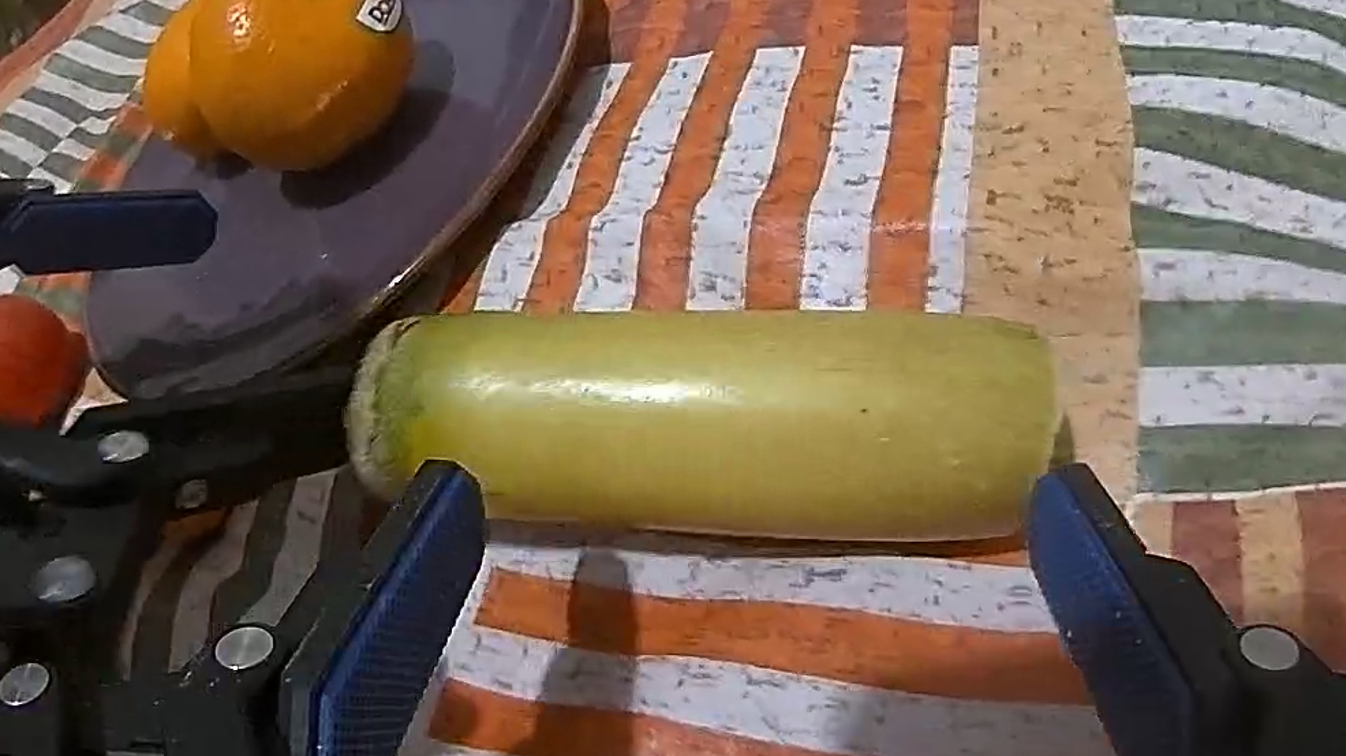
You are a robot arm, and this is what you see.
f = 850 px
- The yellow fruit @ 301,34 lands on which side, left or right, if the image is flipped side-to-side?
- Right.
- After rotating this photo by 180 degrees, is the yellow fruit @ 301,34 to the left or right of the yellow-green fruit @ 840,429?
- Right.
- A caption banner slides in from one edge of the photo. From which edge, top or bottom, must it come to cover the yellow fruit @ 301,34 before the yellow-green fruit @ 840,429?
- Top.
